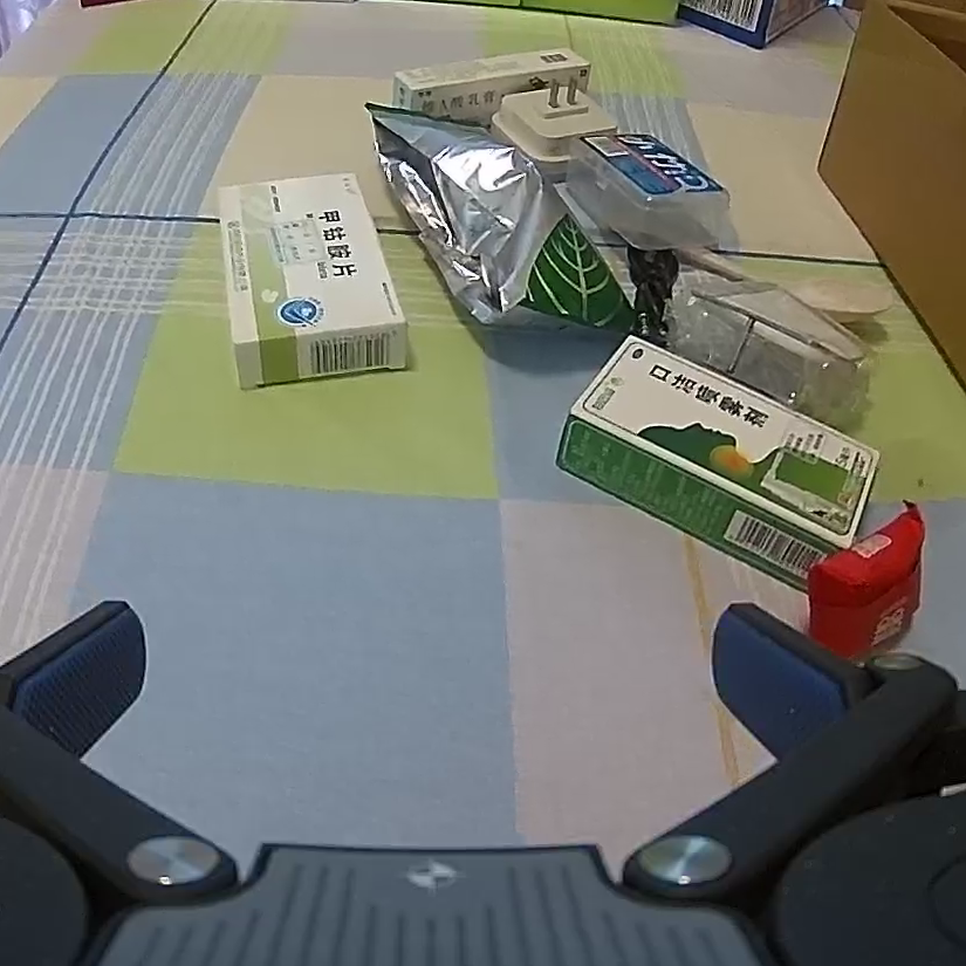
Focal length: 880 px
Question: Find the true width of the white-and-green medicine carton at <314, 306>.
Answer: 6.8 cm

